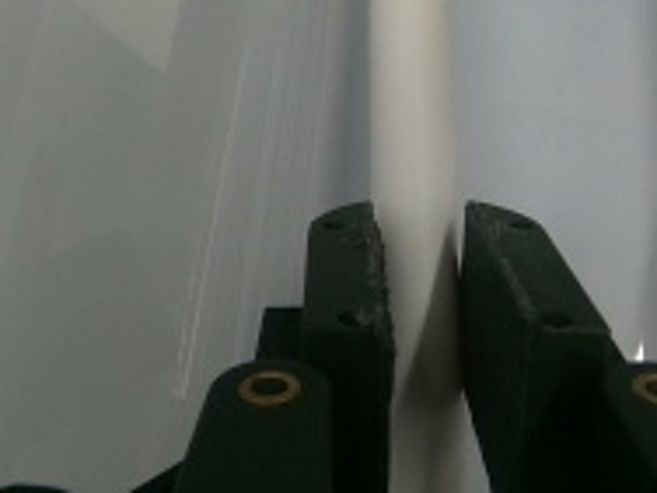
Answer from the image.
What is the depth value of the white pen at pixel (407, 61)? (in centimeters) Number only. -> 10.3
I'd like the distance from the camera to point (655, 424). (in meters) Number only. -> 0.064
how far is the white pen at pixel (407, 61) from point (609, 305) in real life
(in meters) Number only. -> 0.056
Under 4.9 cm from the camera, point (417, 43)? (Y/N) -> N
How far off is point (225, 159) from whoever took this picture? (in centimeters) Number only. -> 13.9
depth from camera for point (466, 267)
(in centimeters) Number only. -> 9.4
